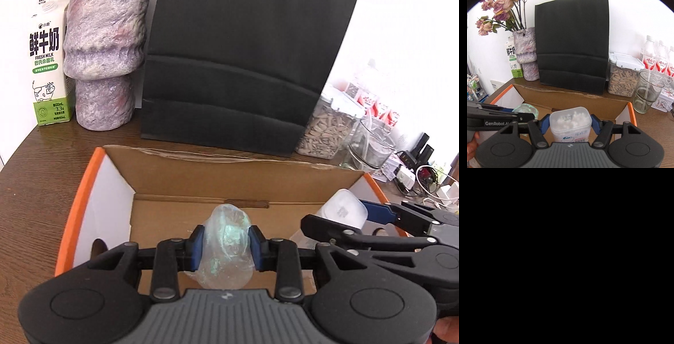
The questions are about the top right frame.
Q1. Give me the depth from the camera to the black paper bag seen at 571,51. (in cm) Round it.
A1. 27 cm

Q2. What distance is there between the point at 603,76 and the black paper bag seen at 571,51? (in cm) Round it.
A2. 12 cm

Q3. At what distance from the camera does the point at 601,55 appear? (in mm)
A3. 242 mm

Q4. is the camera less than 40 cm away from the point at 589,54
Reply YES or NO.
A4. YES

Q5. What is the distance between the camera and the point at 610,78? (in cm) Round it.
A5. 29 cm

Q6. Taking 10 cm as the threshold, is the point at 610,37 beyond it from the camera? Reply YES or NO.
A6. YES

